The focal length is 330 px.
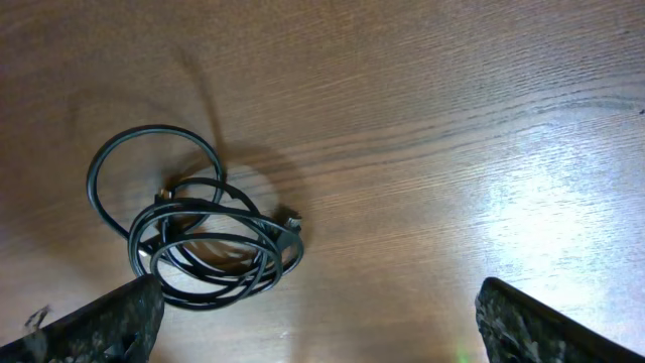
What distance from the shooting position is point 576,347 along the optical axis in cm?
6.0

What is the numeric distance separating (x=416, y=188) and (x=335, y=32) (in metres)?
0.129

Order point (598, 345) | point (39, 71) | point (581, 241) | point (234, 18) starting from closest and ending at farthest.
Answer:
point (598, 345)
point (234, 18)
point (39, 71)
point (581, 241)

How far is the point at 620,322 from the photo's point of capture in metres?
0.309

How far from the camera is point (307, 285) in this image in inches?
12.53

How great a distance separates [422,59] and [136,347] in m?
0.207

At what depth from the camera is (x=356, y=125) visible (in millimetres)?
234

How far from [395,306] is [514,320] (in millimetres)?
262

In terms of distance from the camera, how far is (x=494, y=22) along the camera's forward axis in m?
0.195

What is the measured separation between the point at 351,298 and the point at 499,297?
0.829 feet

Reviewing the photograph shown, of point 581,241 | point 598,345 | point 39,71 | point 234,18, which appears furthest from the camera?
point 581,241

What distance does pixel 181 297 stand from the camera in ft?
0.958

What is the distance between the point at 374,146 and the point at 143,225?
18.6 cm

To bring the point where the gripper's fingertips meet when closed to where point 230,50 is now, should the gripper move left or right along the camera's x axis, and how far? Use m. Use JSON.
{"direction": "left", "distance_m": 0.059}

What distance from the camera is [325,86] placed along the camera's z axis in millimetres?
222

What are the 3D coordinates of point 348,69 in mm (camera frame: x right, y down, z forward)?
(19, -73, 216)

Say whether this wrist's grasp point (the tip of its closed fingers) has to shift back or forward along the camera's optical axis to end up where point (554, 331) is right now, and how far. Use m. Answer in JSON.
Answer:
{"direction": "back", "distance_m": 0.029}

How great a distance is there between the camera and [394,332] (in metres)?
0.342

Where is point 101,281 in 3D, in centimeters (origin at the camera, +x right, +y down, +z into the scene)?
(-23.0, 10.7, 34.1)

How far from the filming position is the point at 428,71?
0.212 metres

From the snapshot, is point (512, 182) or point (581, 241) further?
point (581, 241)

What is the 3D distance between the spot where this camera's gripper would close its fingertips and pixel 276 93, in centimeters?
16.6

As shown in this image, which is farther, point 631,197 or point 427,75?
point 631,197

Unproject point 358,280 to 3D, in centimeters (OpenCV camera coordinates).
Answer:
(3.7, 9.5, 31.0)

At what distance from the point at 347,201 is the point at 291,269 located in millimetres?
89

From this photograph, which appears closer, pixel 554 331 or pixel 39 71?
pixel 554 331

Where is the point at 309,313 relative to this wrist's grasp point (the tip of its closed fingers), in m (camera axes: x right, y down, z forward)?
(-0.010, 0.103, 0.243)
